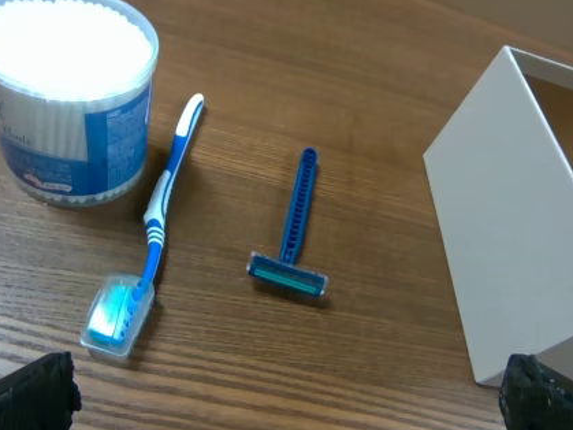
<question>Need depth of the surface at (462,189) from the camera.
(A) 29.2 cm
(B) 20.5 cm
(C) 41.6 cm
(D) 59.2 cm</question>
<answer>(A) 29.2 cm</answer>
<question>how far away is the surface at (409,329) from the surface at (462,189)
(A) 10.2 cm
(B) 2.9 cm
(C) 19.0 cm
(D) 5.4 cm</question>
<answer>(A) 10.2 cm</answer>
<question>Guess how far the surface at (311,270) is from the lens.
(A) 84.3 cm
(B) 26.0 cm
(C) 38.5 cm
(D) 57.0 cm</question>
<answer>(B) 26.0 cm</answer>
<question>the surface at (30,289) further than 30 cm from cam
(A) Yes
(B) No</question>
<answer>(B) No</answer>
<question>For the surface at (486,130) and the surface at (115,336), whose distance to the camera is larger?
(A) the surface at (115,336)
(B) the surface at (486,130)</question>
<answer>(B) the surface at (486,130)</answer>
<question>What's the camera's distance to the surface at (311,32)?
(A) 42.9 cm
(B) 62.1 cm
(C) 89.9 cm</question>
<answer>(A) 42.9 cm</answer>
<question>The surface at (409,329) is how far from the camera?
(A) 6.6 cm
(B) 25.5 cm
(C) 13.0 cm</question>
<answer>(B) 25.5 cm</answer>
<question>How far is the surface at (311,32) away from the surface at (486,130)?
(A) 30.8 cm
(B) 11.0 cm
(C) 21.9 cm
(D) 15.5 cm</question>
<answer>(C) 21.9 cm</answer>
